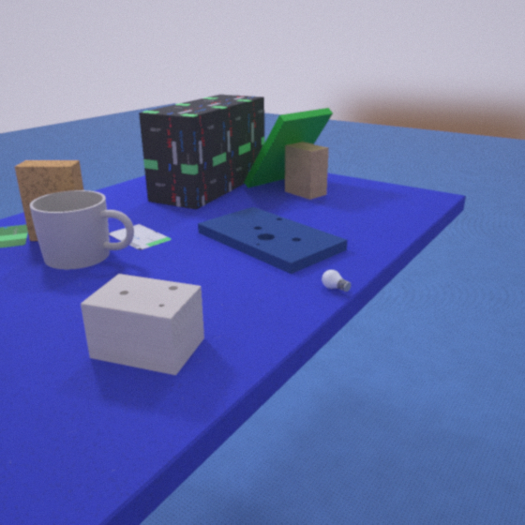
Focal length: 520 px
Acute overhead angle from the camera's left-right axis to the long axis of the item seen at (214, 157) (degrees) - 64°
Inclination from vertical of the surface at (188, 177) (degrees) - 0°
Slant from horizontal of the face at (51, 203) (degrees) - 89°
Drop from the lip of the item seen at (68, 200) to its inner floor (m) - 0.073 m
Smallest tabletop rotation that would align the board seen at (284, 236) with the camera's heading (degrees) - 43°
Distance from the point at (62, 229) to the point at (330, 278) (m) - 0.327 m
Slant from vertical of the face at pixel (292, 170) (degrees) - 0°
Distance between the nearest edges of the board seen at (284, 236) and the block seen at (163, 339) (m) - 0.170 m
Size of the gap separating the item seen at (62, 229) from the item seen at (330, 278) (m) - 0.245 m
